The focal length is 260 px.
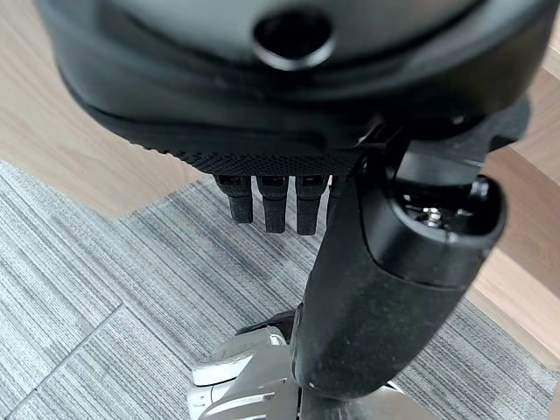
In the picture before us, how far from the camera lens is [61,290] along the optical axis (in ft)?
1.827

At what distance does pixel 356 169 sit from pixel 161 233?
0.608 m

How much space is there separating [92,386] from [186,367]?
188mm

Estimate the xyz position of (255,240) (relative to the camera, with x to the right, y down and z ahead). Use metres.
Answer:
(-0.082, 0.045, 0.598)

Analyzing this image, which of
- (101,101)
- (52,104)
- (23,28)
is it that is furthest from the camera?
(52,104)

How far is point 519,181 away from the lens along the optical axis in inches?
21.96

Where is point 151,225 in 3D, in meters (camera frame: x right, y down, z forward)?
(-0.314, 0.011, 0.592)

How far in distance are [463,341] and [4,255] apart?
1009mm

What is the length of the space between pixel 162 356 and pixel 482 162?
646 millimetres

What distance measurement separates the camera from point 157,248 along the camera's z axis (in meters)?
0.583

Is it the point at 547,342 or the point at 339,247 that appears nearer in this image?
the point at 339,247

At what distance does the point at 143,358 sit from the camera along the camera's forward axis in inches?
21.33

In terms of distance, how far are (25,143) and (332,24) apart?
464mm

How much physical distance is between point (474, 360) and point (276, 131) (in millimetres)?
720

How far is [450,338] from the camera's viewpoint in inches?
22.60

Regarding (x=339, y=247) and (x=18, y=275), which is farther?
(x=18, y=275)

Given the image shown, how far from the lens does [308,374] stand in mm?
83

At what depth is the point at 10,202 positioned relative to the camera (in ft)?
1.923

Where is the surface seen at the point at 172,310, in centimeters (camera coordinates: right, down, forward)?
(-25.3, 19.0, 56.1)

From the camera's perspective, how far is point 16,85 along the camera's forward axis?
27.4cm

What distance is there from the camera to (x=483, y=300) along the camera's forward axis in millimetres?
541

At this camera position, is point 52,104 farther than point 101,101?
Yes

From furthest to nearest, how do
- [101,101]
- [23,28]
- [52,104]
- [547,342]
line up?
[547,342]
[52,104]
[23,28]
[101,101]
